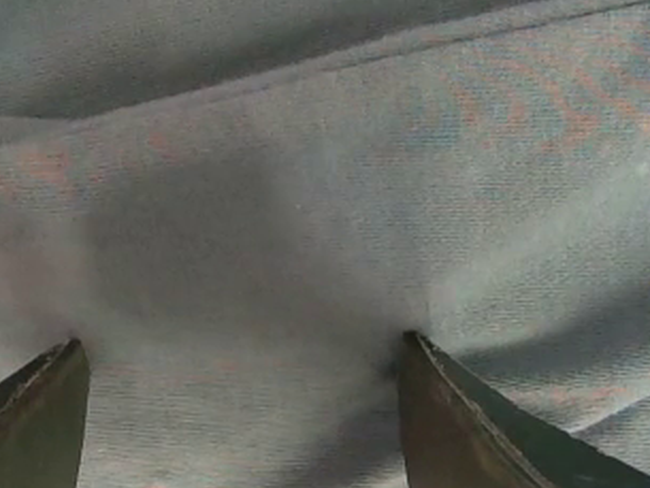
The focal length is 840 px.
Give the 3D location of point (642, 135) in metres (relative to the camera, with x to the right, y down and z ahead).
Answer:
(0.049, -0.017, 0.135)

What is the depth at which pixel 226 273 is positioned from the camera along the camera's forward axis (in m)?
0.15

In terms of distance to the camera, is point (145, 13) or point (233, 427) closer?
point (145, 13)

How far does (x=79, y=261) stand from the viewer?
0.472 feet

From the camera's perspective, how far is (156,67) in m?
0.13

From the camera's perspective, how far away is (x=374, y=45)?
0.13 metres

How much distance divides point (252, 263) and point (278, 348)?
0.060 ft

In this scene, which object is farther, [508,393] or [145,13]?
[508,393]

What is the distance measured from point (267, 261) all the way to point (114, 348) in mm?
35

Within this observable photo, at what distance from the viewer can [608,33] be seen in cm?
12.9

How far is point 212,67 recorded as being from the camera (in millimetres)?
133

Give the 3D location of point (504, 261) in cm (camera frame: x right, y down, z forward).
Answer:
(3.0, 0.3, 14.5)

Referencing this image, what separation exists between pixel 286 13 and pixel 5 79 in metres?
0.05

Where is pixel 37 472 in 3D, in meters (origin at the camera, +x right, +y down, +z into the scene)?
(-0.039, 0.031, 0.111)

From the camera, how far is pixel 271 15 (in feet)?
0.42

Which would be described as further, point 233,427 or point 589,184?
point 233,427

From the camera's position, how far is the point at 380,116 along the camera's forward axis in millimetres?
134

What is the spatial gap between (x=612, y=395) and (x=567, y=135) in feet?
0.17

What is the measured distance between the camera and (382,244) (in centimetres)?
14.3

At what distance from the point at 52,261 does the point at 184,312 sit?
0.082 ft
